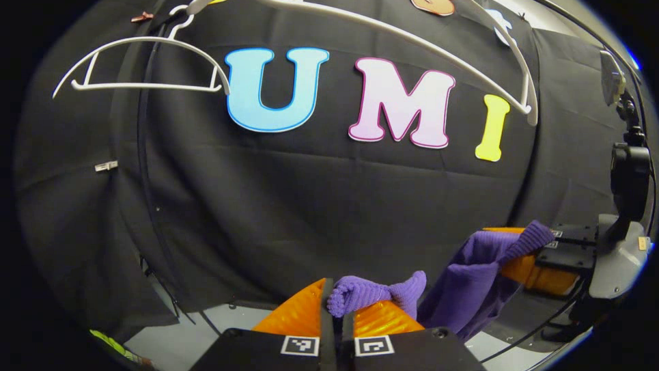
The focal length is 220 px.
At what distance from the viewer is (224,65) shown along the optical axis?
52.2 centimetres

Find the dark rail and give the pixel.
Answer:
(556, 9)

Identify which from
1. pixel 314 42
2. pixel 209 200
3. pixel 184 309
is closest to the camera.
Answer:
pixel 314 42

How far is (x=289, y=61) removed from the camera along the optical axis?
0.531m

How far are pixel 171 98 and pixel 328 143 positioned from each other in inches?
21.29

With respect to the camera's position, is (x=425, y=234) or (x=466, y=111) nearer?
(x=466, y=111)

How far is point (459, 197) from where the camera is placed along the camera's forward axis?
667 mm

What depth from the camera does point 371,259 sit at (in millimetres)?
742

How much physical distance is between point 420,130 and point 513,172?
492 millimetres

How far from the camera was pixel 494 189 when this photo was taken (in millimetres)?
665

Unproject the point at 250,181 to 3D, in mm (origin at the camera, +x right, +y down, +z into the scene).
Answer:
(-234, -12, 620)

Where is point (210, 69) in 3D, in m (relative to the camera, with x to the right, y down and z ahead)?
(-0.377, -0.403, 0.515)

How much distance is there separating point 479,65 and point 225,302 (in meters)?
1.710

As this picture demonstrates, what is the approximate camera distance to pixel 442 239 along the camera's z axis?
72.0 centimetres

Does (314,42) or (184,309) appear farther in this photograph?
(184,309)

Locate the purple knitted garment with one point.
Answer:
(468, 272)

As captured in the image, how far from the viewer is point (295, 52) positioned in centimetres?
51.5

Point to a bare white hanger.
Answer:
(375, 22)

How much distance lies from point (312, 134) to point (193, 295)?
111.0cm

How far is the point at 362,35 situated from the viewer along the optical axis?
52.3 centimetres
